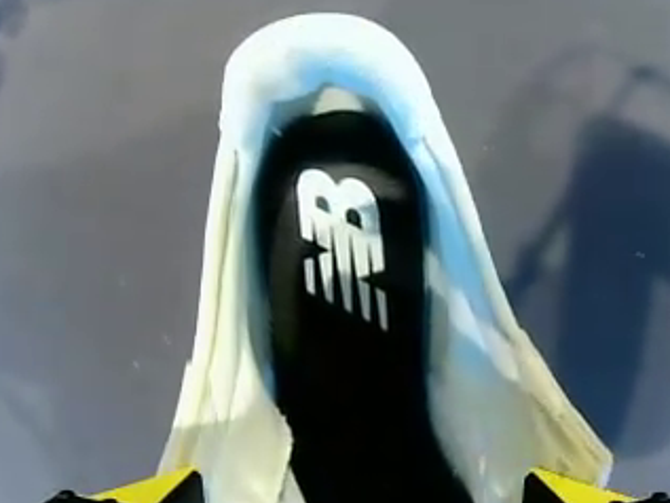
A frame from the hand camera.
[request] How far into the scene is the point at 45,444, counting from the camera (millimetres)?
[reply] Around 198 mm.
[request] Is distance camera to the point at 220,434 smaller than 50 mm? True or false?
[reply] False
[request] Is the camera more than 50 mm away from the point at 242,440? True or false?
[reply] True
[request] How far away does the point at 537,334 sit from the point where this was shot (millimetres)?
[reply] I'd say 196 mm.
[request] What's the as-the-crow-flies distance from the point at 447,113 to the point at 556,43 (millimetres)?
[reply] About 84 mm apart.
[request] What distance separates the point at 556,43 from the camera (millimetres)?
[reply] About 206 mm from the camera.
[request] The point at 161,495: more than 60 mm from the lens or not? True or false?
[reply] True
[request] Say the depth of the point at 447,113. [millimetres]
[reply] Approximately 204 mm.
